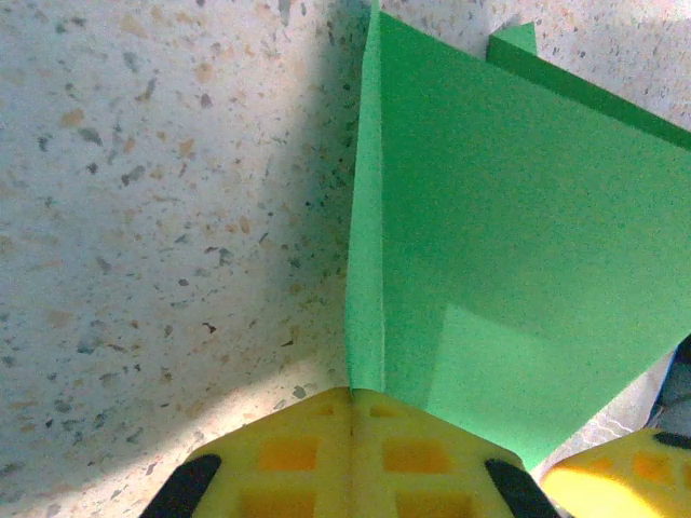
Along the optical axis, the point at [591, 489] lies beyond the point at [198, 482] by 7.9 centimeters.
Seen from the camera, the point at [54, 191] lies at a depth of 6.2 centimeters.
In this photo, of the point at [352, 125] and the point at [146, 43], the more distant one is the point at [352, 125].
